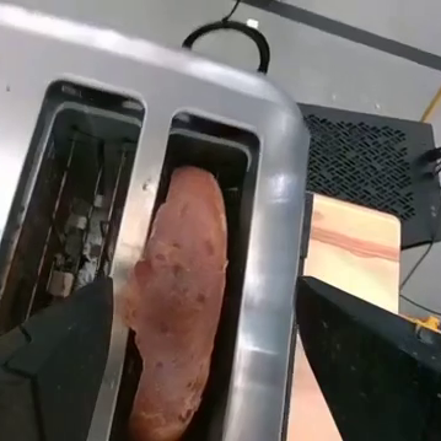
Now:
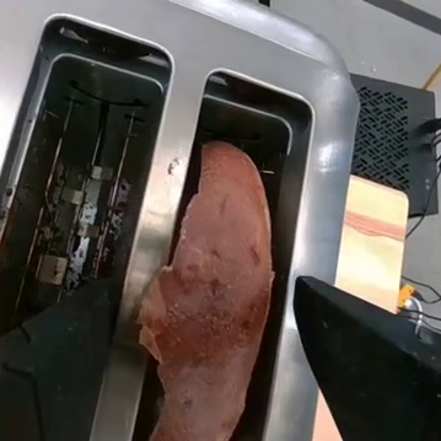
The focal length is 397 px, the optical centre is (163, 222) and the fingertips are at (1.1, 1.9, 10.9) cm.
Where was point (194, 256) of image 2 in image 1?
[160, 248]
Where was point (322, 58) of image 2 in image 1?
[268, 97]
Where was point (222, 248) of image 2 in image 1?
[182, 241]
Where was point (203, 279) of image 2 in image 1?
[167, 265]
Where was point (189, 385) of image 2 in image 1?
[160, 349]
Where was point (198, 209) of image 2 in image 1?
[164, 213]
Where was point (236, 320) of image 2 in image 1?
[194, 295]
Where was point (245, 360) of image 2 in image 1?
[203, 328]
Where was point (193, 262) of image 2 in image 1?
[159, 252]
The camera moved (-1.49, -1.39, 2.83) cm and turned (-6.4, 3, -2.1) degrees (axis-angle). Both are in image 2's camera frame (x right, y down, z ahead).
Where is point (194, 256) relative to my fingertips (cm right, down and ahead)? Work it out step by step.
Same point in image 1: (160, 248)
Lens distortion: small
Without the rotation = (160, 248) rotated by (6.4, -3, 2.1) degrees = (139, 203)
Shift in x = 139 − 194 = -55 px
Pixels from centre = 139 − 163 = -24 px
Depth = (focal length × move right − pixels from centre × move ahead) ÷ shift = (397 × (-1.49) − (-24) × 2.83) ÷ (-55) = (-591.53 − (-67.92)) ÷ (-55) = -523.61 ÷ (-55) = 9.5 cm
Right of the camera = (x − centre x) × depth ÷ focal length = (194 − 163) × 9.5 ÷ 397 = 0.7 cm
Down from the camera = (y − centre y) × depth ÷ focal length = (256 − 222) × 9.5 ÷ 397 = 0.8 cm
Offset = (right, down, depth) − fingertips = (0.7, 0.8, 9.5) − (1.1, 1.9, 10.9) = (-0.4, -1.1, -1.4) cm
Would the fingertips close on that exact spot? maybe
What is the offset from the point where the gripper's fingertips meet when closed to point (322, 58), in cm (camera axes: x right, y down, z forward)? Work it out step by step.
Same point in image 1: (268, 97)
Lens distortion: small
Without the rotation = (268, 97) rotated by (6.4, -3, 2.1) degrees = (255, 52)
Shift in x = 255 − 322 = -67 px
Pixels from centre = 255 − 163 = 92 px
Depth = (focal length × move right − pixels from centre × move ahead) ÷ shift = (397 × (-1.49) − 92 × 2.83) ÷ (-67) = (-591.53 − 260.36) ÷ (-67) = -851.89 ÷ (-67) = 12.7 cm
Right of the camera = (x − centre x) × depth ÷ focal length = (322 − 163) × 12.7 ÷ 397 = 5.1 cm
Down from the camera = (y − centre y) × depth ÷ focal length = (58 − 222) × 12.7 ÷ 397 = -5.2 cm
Offset = (right, down, depth) − fingertips = (5.1, -5.2, 12.7) − (1.1, 1.9, 10.9) = (4.0, -7.1, 1.8) cm
Would the fingertips close on that exact spot? no
